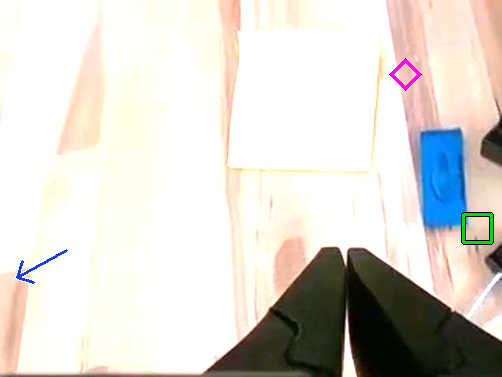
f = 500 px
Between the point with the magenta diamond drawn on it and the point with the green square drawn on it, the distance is 90 millimetres.
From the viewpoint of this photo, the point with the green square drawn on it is 216 millimetres away.
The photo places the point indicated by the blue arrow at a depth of 301 millimetres.
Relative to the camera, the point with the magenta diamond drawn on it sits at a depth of 257 millimetres.
